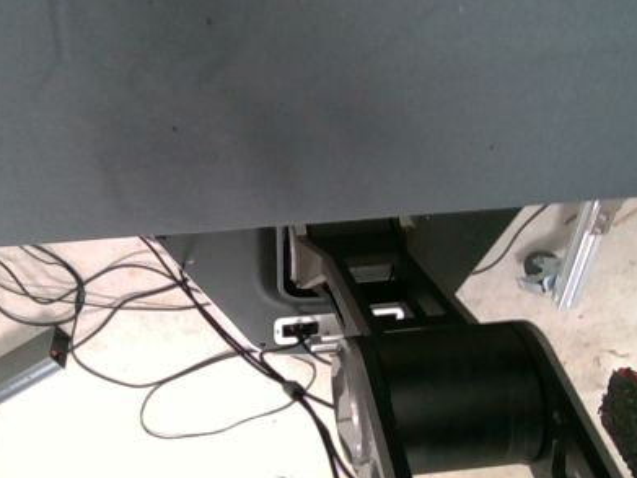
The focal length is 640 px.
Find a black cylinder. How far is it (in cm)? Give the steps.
Location: (465, 387)
Edges: (392, 405), (539, 387)
Span in pixels = √((539 − 392)² + (405 − 387)²) = 148 px
True span ≈ 11.9 cm
Depth = focal length × true span / span in pixels = 640 × 11.9 / 148 = 51.5 cm
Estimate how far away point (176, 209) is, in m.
0.228
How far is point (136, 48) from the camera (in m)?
0.195
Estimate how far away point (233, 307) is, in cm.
97.9
